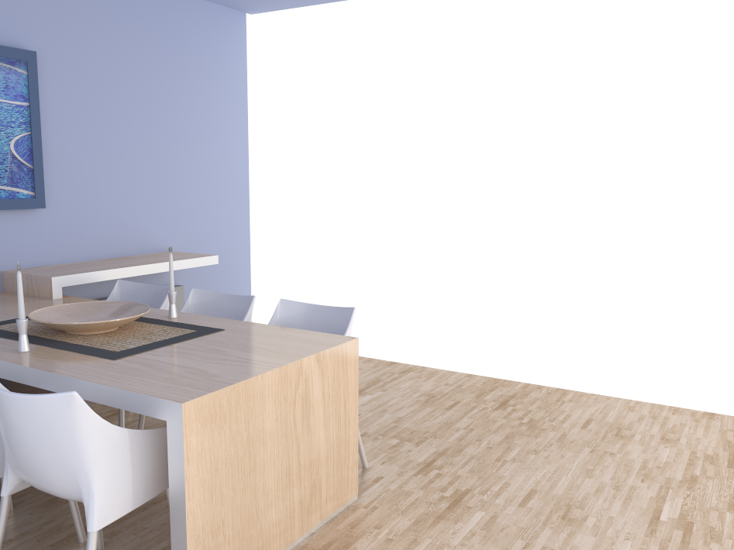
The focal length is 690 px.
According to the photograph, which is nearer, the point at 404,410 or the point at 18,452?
the point at 18,452

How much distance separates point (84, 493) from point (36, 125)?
8.97 feet

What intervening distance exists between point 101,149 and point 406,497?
300 cm

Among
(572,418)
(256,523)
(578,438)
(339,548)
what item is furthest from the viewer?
(572,418)

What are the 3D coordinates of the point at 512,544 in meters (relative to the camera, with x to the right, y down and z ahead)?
(0.56, 1.03, 2.62)

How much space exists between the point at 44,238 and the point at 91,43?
50.0 inches

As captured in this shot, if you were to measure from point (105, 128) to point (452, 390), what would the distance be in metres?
2.84

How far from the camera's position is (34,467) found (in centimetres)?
203

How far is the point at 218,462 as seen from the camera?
2.20m

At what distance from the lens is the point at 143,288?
3952 millimetres

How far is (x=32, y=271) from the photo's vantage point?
3.95 metres

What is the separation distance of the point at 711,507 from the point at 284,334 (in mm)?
1969

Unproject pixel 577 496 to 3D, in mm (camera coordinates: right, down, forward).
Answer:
(927, 977, 3022)

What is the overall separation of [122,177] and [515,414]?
2.99 m

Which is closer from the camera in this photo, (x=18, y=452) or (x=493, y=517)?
(x=18, y=452)

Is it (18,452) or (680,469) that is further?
(680,469)

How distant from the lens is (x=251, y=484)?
92.5 inches

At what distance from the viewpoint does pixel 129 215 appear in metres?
4.71

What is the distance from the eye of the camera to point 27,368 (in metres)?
2.42

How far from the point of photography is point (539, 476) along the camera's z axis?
322cm

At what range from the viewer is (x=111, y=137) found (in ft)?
14.9

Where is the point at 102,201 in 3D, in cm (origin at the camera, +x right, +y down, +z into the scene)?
(-173, -48, 451)

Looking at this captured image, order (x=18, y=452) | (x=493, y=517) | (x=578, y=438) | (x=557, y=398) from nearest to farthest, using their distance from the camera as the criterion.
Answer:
(x=18, y=452)
(x=493, y=517)
(x=578, y=438)
(x=557, y=398)
